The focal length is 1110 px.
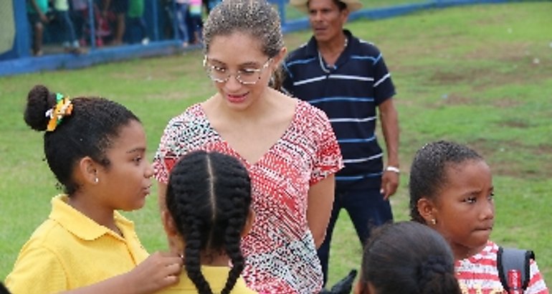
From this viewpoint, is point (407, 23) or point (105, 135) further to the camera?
point (407, 23)

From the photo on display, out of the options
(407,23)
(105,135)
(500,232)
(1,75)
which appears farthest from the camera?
(407,23)

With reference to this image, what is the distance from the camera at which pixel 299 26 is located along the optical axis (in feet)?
68.3

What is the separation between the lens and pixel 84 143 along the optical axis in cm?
342

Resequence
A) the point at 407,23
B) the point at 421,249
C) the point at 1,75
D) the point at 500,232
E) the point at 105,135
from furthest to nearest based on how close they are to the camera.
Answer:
the point at 407,23, the point at 1,75, the point at 500,232, the point at 105,135, the point at 421,249

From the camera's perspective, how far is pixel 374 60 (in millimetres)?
5754

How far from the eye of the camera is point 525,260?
11.6 feet

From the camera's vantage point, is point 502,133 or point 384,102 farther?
point 502,133

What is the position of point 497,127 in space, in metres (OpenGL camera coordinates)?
(2.26, 0.20, -11.27)

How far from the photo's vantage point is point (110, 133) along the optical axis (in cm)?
344

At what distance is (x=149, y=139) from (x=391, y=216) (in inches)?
208

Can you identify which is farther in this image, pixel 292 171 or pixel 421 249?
pixel 292 171

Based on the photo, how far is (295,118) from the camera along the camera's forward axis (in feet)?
12.4

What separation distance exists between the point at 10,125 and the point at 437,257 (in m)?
9.47

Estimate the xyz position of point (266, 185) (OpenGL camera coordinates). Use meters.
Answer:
(-0.03, -0.13, -3.62)

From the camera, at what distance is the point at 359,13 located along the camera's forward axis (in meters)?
22.2

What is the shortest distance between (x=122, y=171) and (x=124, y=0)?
14240 millimetres

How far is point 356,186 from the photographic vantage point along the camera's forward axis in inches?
224

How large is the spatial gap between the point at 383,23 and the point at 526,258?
712 inches

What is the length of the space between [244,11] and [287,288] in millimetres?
940

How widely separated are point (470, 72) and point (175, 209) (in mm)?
12562

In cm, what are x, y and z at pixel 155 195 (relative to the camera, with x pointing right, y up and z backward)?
(-95, -38, -876)

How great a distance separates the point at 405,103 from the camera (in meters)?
12.9
